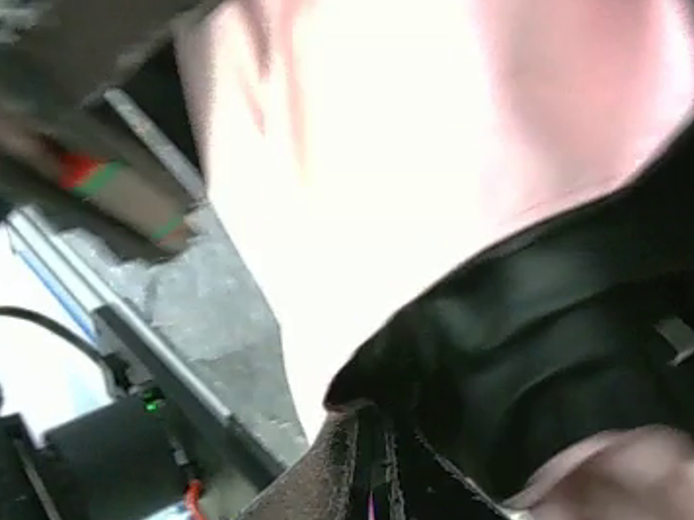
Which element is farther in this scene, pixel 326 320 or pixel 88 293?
pixel 88 293

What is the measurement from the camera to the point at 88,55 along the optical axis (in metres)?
0.102

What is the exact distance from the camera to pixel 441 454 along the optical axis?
4.14 inches

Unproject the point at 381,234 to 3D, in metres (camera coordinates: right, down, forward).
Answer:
(0.005, -0.003, 0.100)

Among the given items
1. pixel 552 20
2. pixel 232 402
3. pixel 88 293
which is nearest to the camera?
pixel 552 20

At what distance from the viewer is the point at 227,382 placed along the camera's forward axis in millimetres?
358

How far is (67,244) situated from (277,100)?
43.6 centimetres

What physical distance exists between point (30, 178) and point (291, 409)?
0.683ft

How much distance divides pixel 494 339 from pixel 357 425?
0.110 ft

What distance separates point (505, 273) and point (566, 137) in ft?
0.061

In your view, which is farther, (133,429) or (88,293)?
(88,293)

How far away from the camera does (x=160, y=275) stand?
0.384 m

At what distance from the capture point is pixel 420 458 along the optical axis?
103mm

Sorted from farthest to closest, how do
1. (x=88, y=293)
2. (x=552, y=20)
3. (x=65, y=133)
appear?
(x=88, y=293) > (x=65, y=133) > (x=552, y=20)

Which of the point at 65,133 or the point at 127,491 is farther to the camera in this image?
the point at 127,491

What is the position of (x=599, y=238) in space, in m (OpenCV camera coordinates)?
(0.030, -0.003, 0.091)

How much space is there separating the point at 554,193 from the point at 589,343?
20 mm

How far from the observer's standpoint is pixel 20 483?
340mm

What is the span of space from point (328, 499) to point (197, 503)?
338 millimetres

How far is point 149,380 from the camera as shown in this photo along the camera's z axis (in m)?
0.416

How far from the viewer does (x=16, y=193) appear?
0.389 feet

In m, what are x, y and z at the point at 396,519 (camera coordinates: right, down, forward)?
(0.006, 0.029, 0.083)

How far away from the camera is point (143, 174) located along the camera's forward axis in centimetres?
12.6
